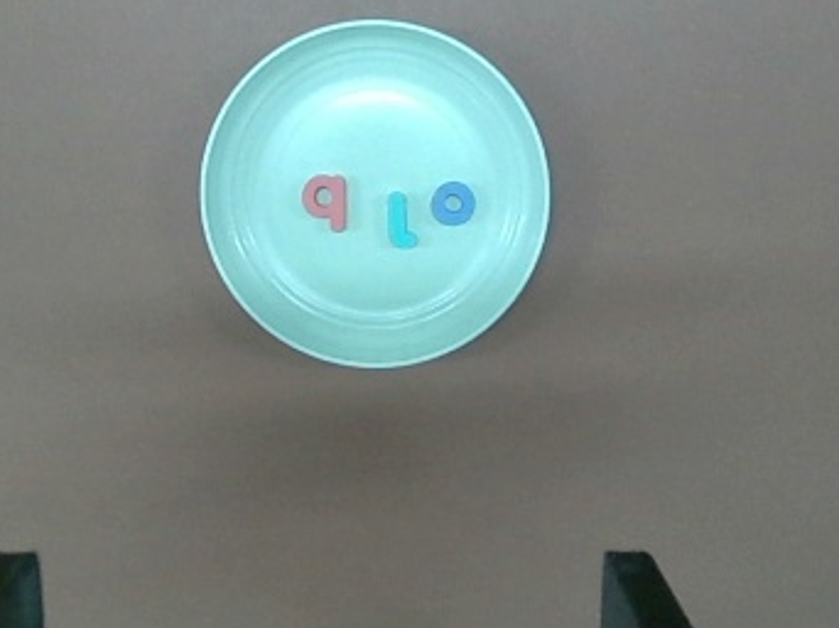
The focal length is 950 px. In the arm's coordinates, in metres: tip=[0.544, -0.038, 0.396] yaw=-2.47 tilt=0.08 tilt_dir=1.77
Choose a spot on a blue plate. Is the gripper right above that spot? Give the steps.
Blue plate: pixel (374, 190)
Spot straight below the gripper: (392, 213)
Error right in the picture ≈ -0.010 m
Error up in the picture ≈ 0.013 m
Picture right, in the arm's axes = (cos(yaw), sin(yaw)) = (cos(-2.47), sin(-2.47)) = (-0.783, -0.622)
Picture up, in the arm's axes = (-sin(yaw), cos(yaw)) = (0.622, -0.783)
Move = error right × picture right + error up × picture up = -0.010 × (-0.783, -0.622) + 0.013 × (0.622, -0.783) = (0.016, -0.004) m
New position = tip + move = (0.544, -0.038) + (0.016, -0.004) = (0.560, -0.042) m
Distance to move = √(0.016² + (-0.004)²) = 0.016 m
Lined up (within 0.02 m)? 0.016 < 0.02, so yes
